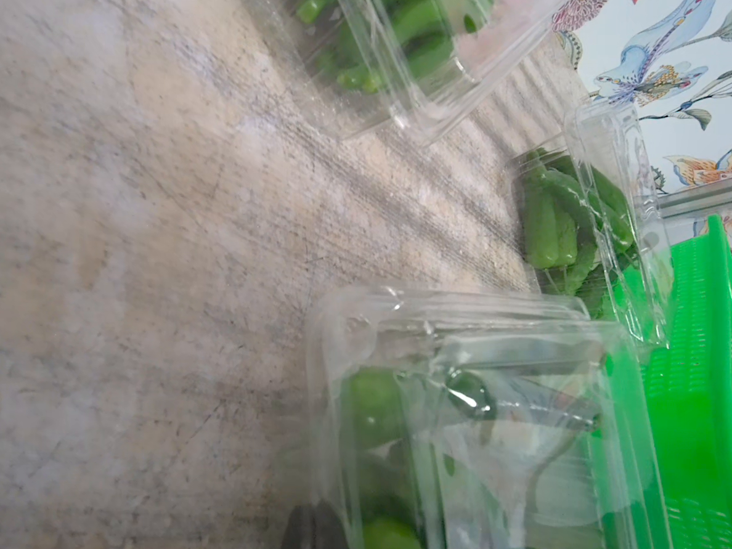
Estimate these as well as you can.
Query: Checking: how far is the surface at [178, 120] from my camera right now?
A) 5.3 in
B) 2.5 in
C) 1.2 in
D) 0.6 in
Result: A)
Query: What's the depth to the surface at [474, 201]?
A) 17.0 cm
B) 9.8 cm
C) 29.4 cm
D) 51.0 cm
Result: C)
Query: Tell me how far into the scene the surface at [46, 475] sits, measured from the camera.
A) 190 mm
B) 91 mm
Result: B)
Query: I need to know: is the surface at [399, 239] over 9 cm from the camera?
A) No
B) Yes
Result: B)
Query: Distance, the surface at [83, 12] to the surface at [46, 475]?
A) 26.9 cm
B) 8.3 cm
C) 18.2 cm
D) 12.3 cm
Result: D)
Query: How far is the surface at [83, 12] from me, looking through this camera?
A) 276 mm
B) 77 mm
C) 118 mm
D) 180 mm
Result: C)
